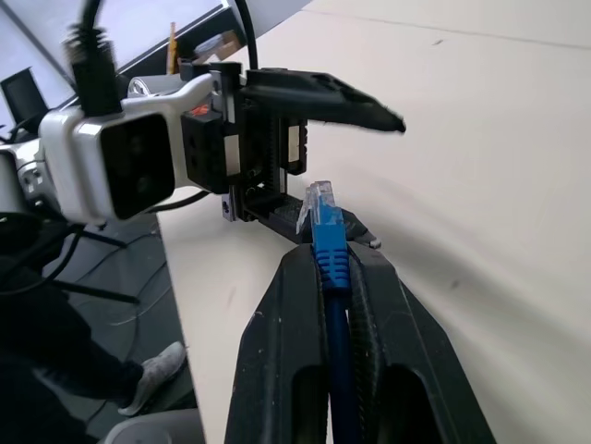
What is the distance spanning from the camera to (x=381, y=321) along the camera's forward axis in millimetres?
64

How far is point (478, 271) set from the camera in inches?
7.75

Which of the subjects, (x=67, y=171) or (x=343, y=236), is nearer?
(x=343, y=236)

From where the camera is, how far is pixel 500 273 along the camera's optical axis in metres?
0.191

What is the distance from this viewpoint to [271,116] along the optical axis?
0.172 m

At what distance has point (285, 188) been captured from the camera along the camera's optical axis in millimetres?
198

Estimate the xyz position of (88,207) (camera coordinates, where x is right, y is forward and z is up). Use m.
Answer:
(-0.081, 0.144, 0.006)

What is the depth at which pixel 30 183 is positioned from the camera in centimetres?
20.9

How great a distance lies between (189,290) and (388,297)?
0.794 feet

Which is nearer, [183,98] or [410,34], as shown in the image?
[183,98]

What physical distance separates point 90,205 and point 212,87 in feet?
0.236

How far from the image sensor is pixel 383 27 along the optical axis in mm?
455

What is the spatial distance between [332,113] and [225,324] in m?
0.171

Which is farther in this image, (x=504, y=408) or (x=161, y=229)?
(x=161, y=229)

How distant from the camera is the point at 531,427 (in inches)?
5.72

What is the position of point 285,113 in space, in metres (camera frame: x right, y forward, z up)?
(-0.002, 0.151, 0.045)

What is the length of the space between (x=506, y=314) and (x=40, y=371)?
107.5 centimetres
